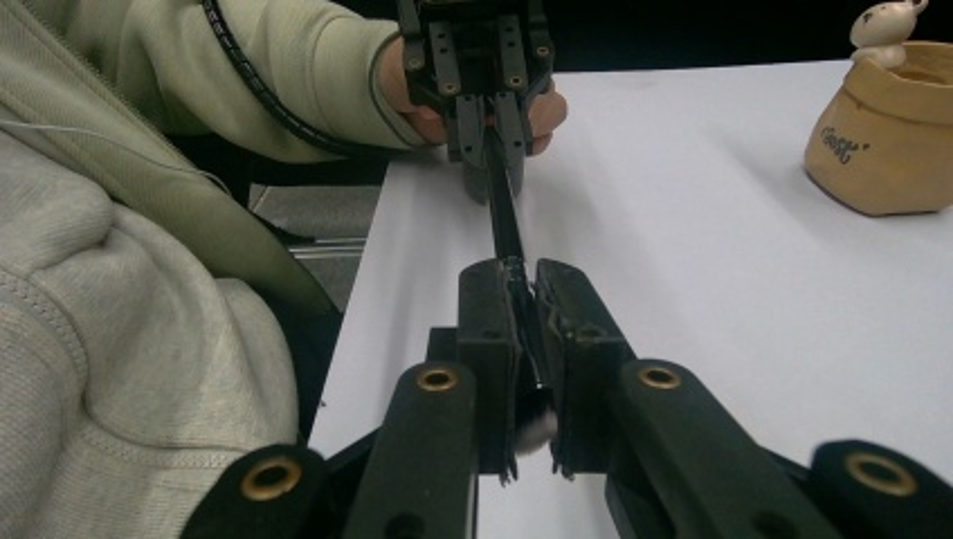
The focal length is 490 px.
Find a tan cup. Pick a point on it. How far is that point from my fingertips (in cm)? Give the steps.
Where the fingertips would meet: at (514, 297), depth ≈ 11.2 cm
Tan cup: at (877, 156), depth ≈ 26.8 cm
Ahead = object depth − fingertip depth = 26.8 − 11.2 = 15.6 cm
Right of the fingertips ≈ 21.4 cm
Down from the fingertips ≈ -6.9 cm
Distance = √(ahead² + right² + down²) = √(15.6² + 21.4² + (-6.9)²) = 27.4 cm
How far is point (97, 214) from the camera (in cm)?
23.5
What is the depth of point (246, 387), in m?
0.23
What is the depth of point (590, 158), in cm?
35.7
